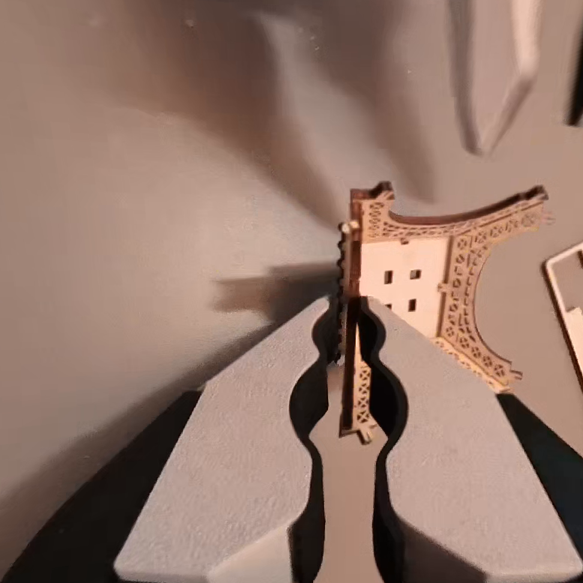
> Is point (81, 417) more distant from the camera than 100 mm?
Yes.
> how far is point (291, 477) from the assembly at (421, 279) in real life
No need to be exact.
100 mm.
> what depth is the assembly at (421, 279) at
No need to be exact.
157 mm.
> Depth to point (355, 527), please. No need to be exact.
171 mm.
> Compute the norm of the vector from point (81, 417) to point (70, 516). No need to be exact.
82 mm.
